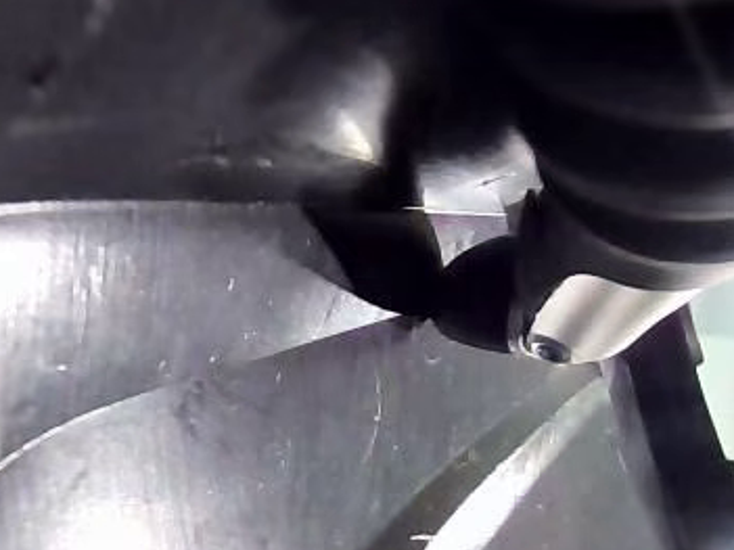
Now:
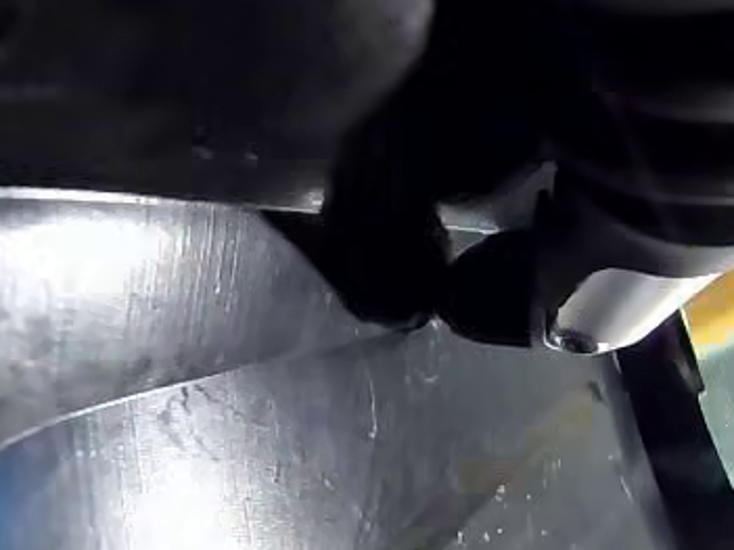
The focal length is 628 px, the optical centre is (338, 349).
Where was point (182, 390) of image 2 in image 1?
moved
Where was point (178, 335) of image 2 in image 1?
moved
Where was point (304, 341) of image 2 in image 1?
moved
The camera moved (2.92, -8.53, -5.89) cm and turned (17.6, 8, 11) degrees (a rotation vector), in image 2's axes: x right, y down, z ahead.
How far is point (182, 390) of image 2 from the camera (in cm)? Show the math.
Match in image 1: it moved, so can't triangulate
Estimated depth ≈ 8.2 cm
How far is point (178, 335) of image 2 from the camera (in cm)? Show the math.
Match in image 1: it moved, so can't triangulate
Estimated depth ≈ 8.0 cm
